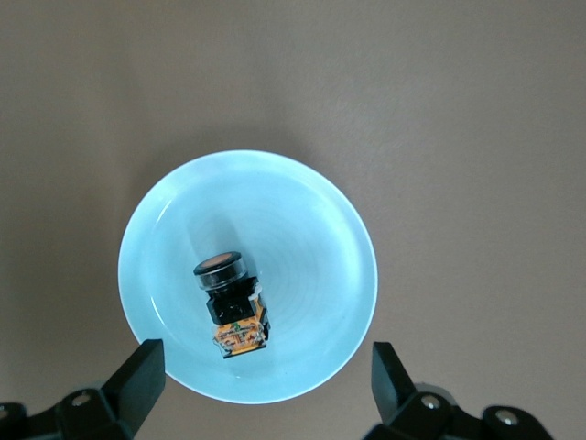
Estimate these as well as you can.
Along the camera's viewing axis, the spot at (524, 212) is 255 mm out.
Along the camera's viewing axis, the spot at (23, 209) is 269 mm out.
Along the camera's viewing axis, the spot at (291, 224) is 260 mm out.
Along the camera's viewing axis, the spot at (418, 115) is 248 mm out.
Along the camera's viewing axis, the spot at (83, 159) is 262 mm out.
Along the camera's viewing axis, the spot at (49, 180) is 265 mm out.
